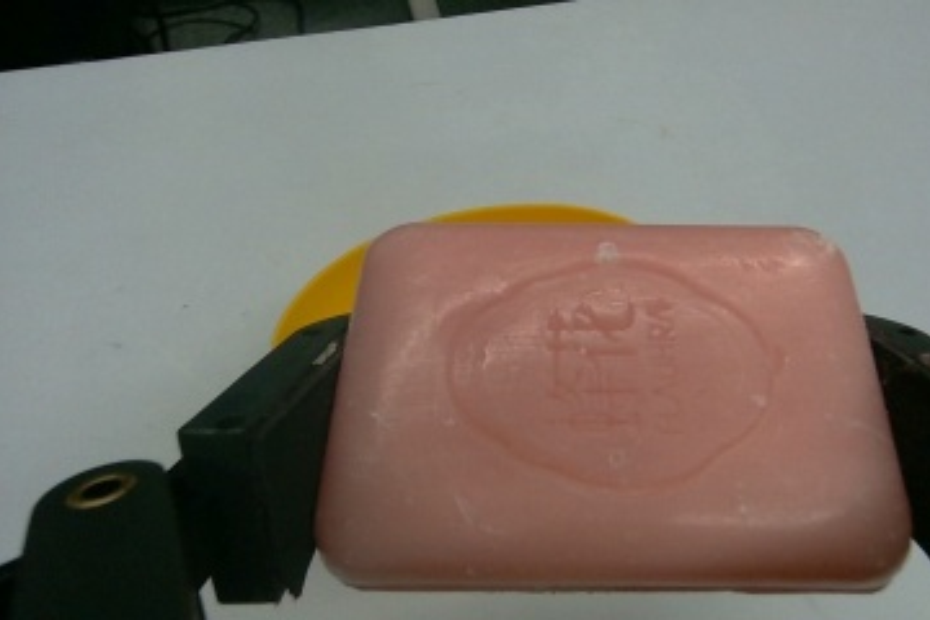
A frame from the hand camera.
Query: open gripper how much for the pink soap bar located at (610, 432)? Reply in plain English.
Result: The pink soap bar located at (610, 432) measures 0.049 m across.
